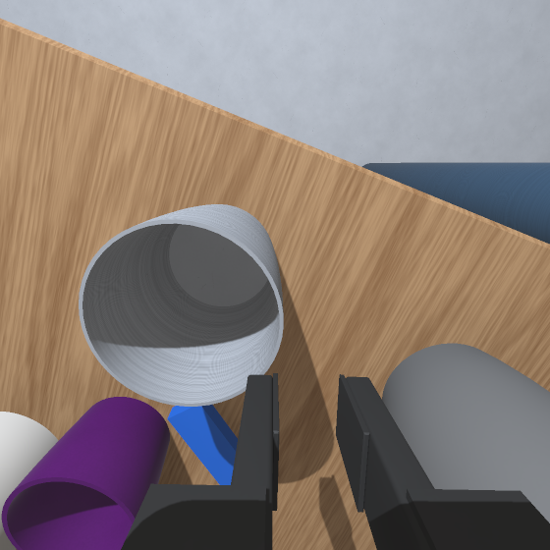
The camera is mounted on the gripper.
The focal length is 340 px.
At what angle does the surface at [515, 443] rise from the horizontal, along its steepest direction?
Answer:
89 deg
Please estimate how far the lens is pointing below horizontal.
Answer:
72 deg
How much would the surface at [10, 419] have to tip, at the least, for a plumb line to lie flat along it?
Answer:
1 deg
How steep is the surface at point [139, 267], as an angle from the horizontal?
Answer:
86 deg
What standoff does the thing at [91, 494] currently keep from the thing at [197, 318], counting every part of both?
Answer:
5.8 cm
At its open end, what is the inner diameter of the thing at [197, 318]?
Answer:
5.1 cm
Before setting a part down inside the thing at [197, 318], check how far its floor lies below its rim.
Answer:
6.2 cm
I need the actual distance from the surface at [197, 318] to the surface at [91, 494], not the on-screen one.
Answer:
11.0 cm
